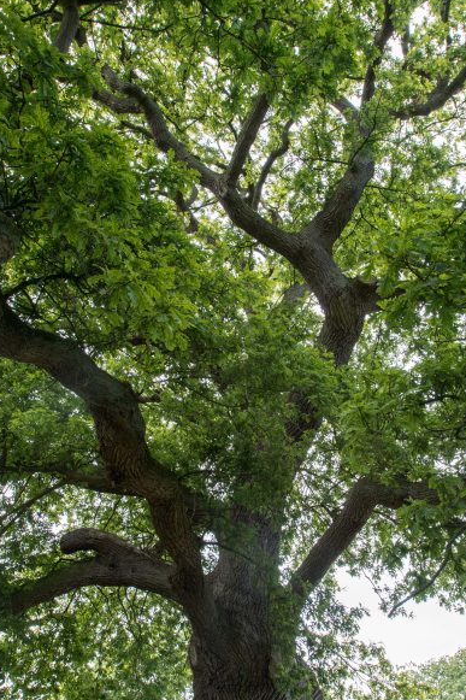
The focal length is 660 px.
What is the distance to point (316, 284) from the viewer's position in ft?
28.4

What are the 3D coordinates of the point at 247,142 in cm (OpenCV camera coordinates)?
(18, -238, 783)

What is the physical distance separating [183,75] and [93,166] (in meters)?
3.95

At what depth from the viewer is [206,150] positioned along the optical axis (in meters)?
10.7

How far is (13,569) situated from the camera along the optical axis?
22.9ft

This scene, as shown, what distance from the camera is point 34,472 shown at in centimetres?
701

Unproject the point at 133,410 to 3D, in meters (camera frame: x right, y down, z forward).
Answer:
(-0.83, 0.51, 5.54)

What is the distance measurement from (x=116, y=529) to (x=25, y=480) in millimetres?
1916

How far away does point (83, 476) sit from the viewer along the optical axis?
22.3ft

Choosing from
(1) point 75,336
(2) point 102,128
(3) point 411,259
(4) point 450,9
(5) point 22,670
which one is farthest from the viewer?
(4) point 450,9

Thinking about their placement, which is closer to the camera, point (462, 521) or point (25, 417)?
point (462, 521)

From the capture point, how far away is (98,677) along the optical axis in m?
8.47

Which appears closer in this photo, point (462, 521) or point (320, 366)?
point (462, 521)

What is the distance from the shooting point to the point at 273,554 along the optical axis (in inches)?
300

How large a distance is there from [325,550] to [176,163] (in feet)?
15.0

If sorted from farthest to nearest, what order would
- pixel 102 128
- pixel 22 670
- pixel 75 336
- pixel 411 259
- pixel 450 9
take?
1. pixel 450 9
2. pixel 22 670
3. pixel 75 336
4. pixel 102 128
5. pixel 411 259

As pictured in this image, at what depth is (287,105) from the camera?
6425 millimetres

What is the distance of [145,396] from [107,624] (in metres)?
3.54

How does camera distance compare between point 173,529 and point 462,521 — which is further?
point 173,529

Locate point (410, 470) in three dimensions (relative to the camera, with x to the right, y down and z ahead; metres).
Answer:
(1.20, 0.82, 4.38)

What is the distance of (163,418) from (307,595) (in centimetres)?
279

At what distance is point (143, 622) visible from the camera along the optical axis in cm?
875

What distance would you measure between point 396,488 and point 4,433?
3917mm
